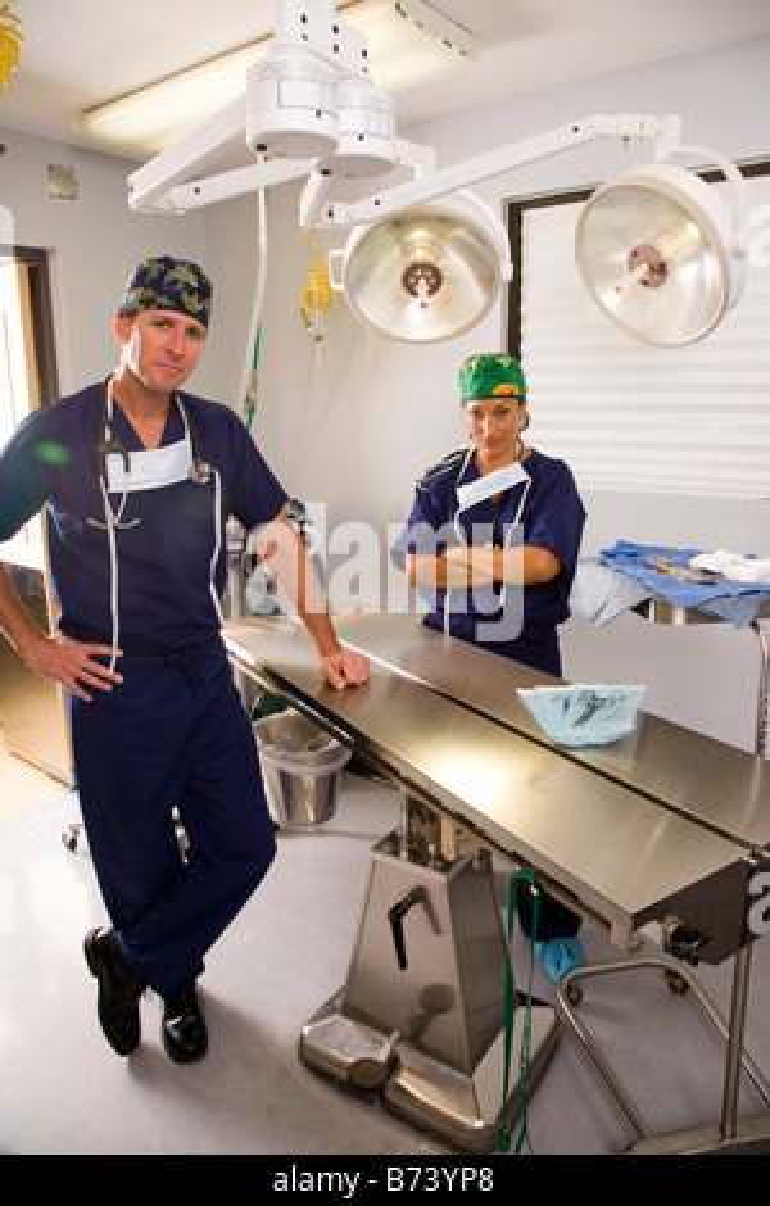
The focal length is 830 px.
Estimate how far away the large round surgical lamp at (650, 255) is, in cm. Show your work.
Opposite edges: (662, 161), (661, 348)
Physical span: about 32.0 cm
Span in pixels = sqrt((662 - 661)^2 + (348 - 161)^2) = 187 px
Depth = focal length * physical span / span in pixels = 830 * 32.0 / 187 = 142.0 cm
